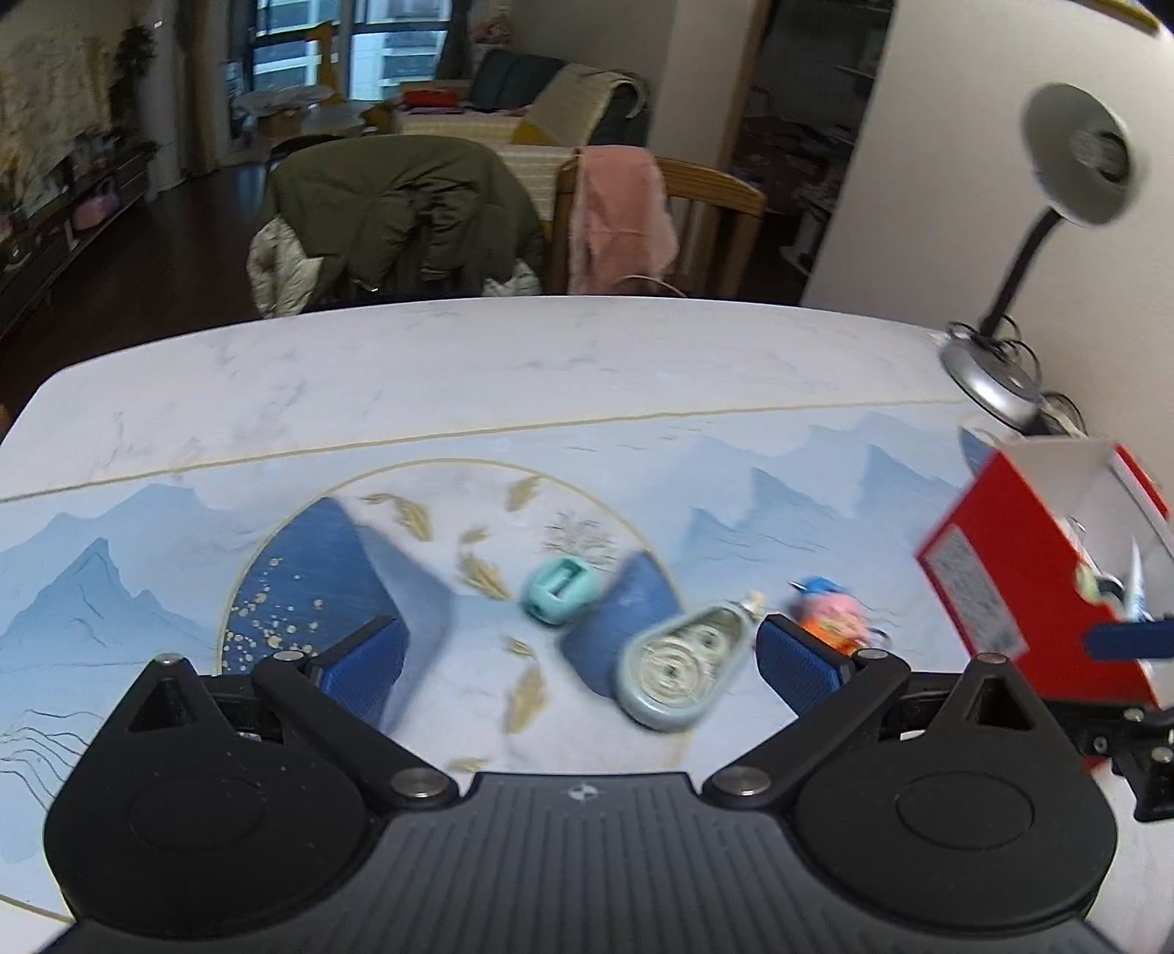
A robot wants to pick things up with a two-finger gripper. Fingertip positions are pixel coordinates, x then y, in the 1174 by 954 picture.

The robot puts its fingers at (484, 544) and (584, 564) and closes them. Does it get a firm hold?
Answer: No

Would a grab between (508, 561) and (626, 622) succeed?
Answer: Yes

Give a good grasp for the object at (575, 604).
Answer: [[508, 587], [613, 610]]

